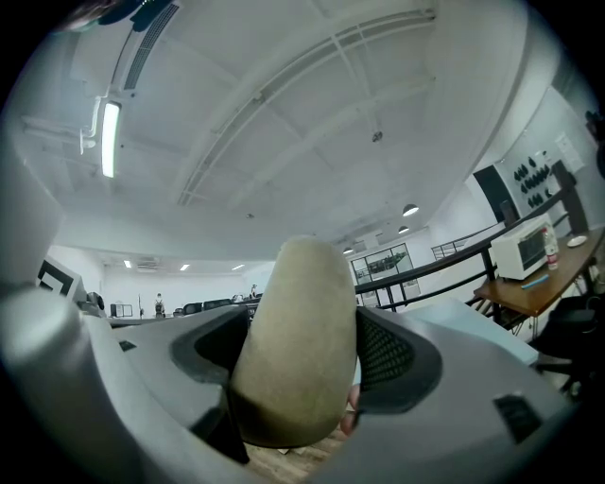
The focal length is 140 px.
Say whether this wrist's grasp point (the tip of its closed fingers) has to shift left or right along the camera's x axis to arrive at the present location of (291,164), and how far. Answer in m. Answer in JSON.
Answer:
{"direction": "left", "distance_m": 0.241}

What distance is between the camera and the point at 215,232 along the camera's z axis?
3421 millimetres

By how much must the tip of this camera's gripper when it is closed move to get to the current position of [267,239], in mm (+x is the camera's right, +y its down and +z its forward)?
(-1192, -50, 4498)

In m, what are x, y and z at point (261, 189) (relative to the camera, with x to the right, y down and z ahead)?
(-1.014, -1.204, 3.257)

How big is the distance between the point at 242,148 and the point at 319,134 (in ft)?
4.568

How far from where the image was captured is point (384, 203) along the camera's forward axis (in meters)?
4.549

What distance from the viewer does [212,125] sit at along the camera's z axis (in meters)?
1.474

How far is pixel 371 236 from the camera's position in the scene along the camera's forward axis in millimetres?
5995

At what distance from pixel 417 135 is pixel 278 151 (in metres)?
3.026

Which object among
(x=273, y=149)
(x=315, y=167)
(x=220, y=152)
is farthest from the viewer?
(x=315, y=167)

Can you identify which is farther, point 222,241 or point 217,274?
point 217,274

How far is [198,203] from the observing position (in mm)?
2949

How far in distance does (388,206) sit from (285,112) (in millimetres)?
4614

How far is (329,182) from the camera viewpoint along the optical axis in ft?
11.400

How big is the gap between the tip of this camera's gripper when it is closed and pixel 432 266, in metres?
1.207

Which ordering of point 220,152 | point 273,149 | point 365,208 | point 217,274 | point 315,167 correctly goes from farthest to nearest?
point 217,274 → point 365,208 → point 315,167 → point 273,149 → point 220,152

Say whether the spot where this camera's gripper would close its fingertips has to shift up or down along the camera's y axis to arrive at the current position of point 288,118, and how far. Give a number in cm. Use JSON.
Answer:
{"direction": "up", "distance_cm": 198.5}

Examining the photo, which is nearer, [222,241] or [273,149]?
[273,149]

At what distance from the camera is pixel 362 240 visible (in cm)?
622.2

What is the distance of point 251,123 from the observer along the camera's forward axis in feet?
5.868

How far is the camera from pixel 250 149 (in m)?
2.232

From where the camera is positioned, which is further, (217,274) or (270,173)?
(217,274)

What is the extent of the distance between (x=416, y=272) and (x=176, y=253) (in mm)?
4270

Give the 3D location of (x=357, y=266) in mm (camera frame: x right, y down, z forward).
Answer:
(2862, 1404, 7197)

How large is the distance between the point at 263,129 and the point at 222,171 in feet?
3.885

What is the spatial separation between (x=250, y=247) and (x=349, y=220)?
369.8 centimetres

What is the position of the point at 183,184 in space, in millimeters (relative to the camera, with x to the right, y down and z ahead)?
(-2357, -1079, 2226)
